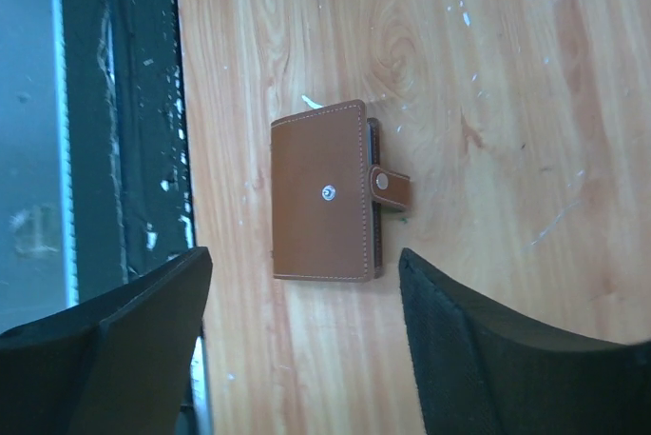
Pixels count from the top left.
Give me the width of the brown leather card holder located at column 335, row 187, please. Use cm. Just the number.
8.8

distance from camera to the brown leather card holder located at column 335, row 187 in cm? Just the number.
23.9

